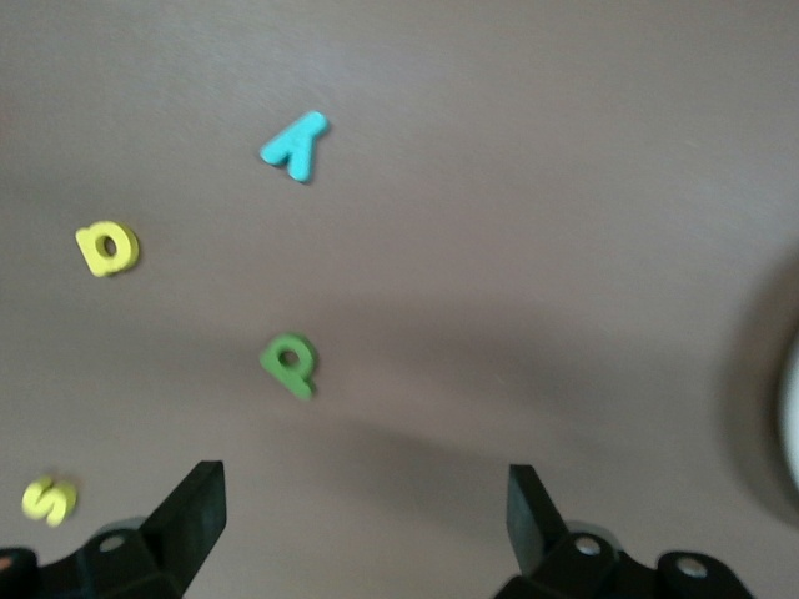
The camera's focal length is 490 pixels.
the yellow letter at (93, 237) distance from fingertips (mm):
185
